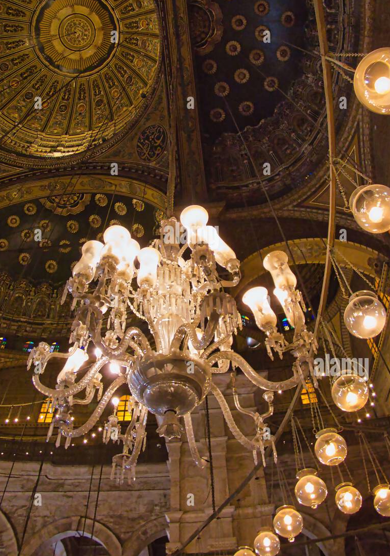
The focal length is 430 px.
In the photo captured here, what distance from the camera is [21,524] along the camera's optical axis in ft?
28.1

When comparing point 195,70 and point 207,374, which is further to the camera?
point 195,70

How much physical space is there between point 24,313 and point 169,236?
9609 millimetres

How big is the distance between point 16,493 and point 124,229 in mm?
7608

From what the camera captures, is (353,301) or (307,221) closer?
(353,301)

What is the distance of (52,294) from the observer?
12647 millimetres

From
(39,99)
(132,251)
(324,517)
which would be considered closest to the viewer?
(132,251)

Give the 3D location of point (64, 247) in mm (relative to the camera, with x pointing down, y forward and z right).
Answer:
(-843, 11648, -3572)

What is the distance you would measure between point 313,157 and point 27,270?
8612mm

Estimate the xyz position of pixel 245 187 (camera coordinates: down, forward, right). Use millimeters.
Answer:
(-2010, 9407, 1126)

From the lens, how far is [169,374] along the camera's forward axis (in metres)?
3.25

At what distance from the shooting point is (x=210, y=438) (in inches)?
260

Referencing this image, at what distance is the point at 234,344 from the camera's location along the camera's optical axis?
25.9ft

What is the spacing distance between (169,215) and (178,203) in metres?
4.53

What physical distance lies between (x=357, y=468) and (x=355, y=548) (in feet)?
10.6

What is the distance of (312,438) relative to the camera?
8016mm

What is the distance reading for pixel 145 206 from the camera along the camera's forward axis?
11043mm

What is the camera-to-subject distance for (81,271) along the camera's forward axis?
145 inches

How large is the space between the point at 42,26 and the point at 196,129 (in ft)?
15.7

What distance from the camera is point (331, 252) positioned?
11.1ft

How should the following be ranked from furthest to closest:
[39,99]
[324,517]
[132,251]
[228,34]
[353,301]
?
[39,99] → [228,34] → [324,517] → [132,251] → [353,301]

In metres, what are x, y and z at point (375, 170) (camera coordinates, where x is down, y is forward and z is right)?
(-1.90, 7.52, 3.19)

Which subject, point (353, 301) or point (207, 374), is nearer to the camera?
point (353, 301)
